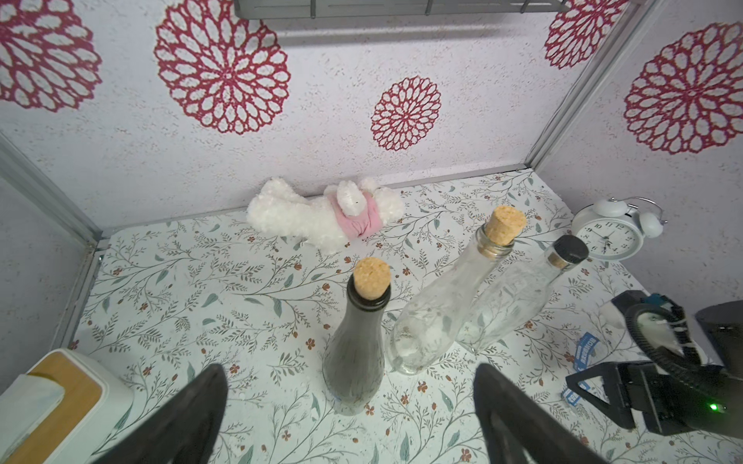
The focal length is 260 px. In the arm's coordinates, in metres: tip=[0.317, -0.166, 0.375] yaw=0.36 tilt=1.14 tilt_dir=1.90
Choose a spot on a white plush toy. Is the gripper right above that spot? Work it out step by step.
White plush toy: pixel (352, 211)
Where the gripper would land: (338, 431)
Offset right in the image ~ 0.011 m
Offset up in the image ~ 0.292 m
Image right, in the arm's axes = (cos(yaw), sin(yaw)) = (cos(0.36), sin(0.36)) = (0.936, 0.352)
Image up, in the arm's axes = (-sin(yaw), cos(yaw)) = (-0.352, 0.936)
Move = offset right * image right + offset up * image up = 0.011 * (0.936, 0.352) + 0.292 * (-0.352, 0.936) = (-0.092, 0.277) m
New position = tip + move = (0.317, -0.166) + (-0.092, 0.277) = (0.225, 0.111) m
Length of the move = sqrt((-0.092)**2 + 0.277**2) = 0.292 m
Lined up (within 0.02 m)? 0.292 >= 0.02, so no
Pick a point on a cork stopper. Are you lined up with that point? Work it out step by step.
Cork stopper: pixel (507, 223)
Where the gripper would land: (338, 431)
Offset right in the image ~ 0.110 m
Offset up in the image ~ 0.096 m
Image right, in the arm's axes = (cos(yaw), sin(yaw)) = (cos(0.36), sin(0.36)) = (0.936, 0.352)
Image up, in the arm's axes = (-sin(yaw), cos(yaw)) = (-0.352, 0.936)
Move = offset right * image right + offset up * image up = 0.110 * (0.936, 0.352) + 0.096 * (-0.352, 0.936) = (0.069, 0.129) m
New position = tip + move = (0.317, -0.166) + (0.069, 0.129) = (0.386, -0.037) m
Length of the move = sqrt(0.069**2 + 0.129**2) = 0.146 m
Lined up (within 0.02 m)? 0.146 >= 0.02, so no
